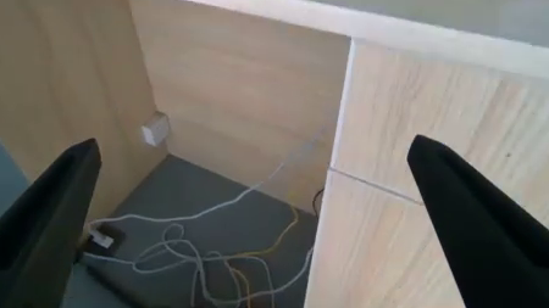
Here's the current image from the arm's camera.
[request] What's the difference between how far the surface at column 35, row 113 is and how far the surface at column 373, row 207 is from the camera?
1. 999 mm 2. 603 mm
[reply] 2. 603 mm
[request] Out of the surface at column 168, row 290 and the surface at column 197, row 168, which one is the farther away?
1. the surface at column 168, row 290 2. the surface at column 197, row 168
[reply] 2. the surface at column 197, row 168
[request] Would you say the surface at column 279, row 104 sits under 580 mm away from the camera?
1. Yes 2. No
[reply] 2. No
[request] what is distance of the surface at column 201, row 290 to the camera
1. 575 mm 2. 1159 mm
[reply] 2. 1159 mm
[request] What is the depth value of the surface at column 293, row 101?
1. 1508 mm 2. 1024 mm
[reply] 2. 1024 mm
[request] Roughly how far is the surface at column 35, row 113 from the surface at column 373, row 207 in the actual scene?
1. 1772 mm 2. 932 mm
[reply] 2. 932 mm
